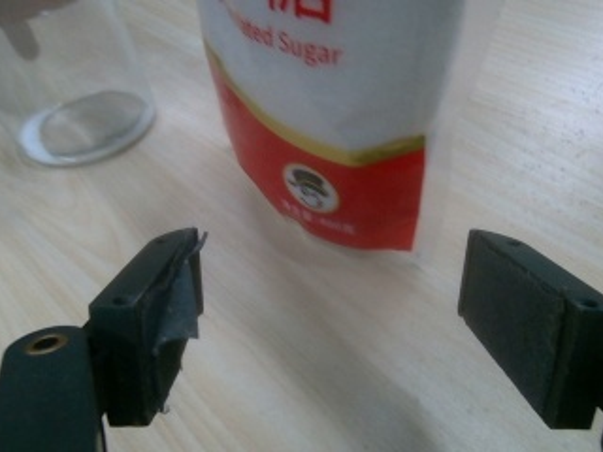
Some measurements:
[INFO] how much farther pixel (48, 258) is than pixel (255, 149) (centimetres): 3.0
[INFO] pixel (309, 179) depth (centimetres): 14.0
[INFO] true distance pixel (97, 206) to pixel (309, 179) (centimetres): 12.1
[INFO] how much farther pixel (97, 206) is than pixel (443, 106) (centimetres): 8.5
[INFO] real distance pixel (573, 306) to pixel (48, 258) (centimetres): 19.6
